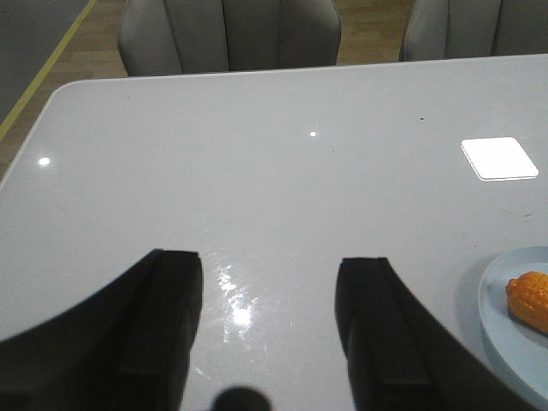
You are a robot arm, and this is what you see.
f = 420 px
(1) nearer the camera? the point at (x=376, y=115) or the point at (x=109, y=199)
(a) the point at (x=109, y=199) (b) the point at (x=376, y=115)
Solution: (a)
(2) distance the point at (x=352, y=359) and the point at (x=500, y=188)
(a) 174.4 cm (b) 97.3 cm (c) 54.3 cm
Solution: (c)
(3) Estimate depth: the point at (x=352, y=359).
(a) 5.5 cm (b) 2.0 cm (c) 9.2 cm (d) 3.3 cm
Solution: (c)
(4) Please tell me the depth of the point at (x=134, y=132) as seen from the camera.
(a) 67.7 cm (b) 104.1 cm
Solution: (a)
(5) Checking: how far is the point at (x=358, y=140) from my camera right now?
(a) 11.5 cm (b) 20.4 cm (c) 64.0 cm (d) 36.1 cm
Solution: (c)
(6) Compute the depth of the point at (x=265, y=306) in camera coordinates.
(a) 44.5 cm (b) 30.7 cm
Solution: (a)
